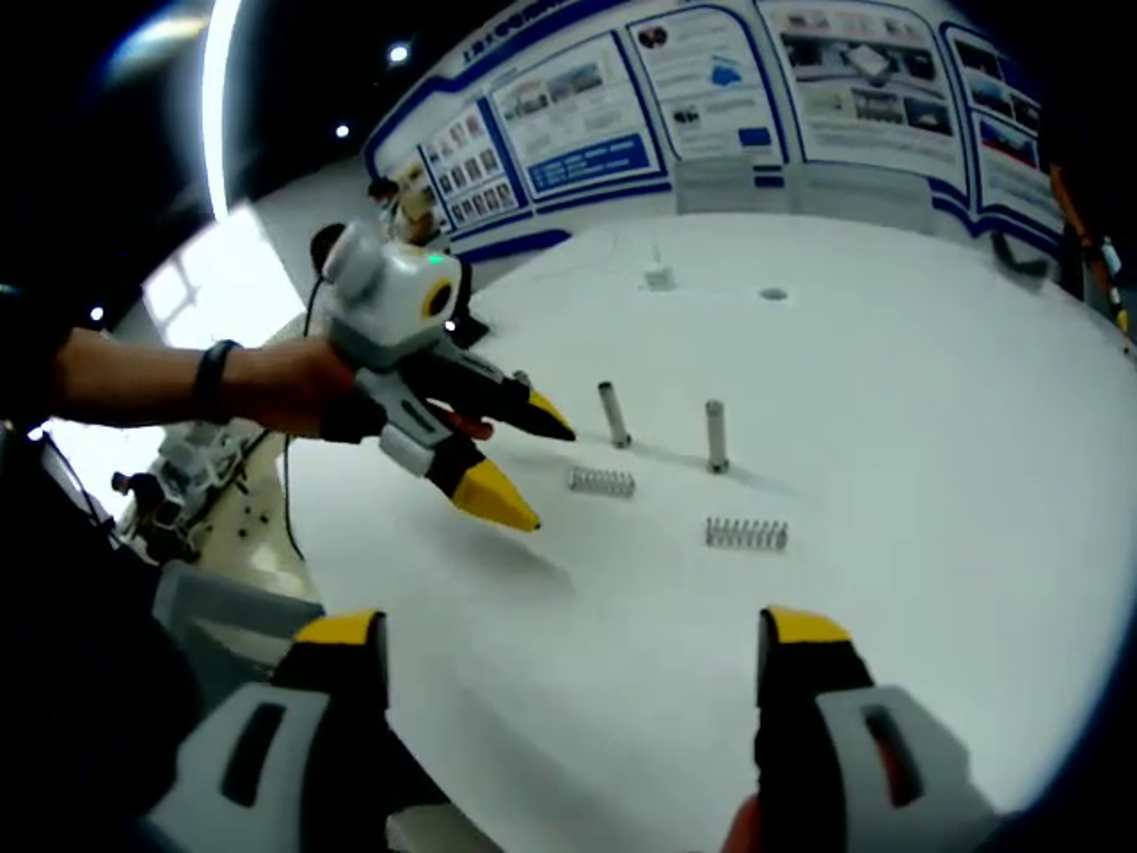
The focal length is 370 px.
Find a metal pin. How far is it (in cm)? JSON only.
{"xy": [622, 439], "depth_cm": 29.8}
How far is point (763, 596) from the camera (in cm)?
17.7
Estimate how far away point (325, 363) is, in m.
0.18
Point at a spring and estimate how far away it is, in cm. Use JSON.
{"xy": [617, 484], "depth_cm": 26.8}
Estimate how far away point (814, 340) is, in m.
0.33
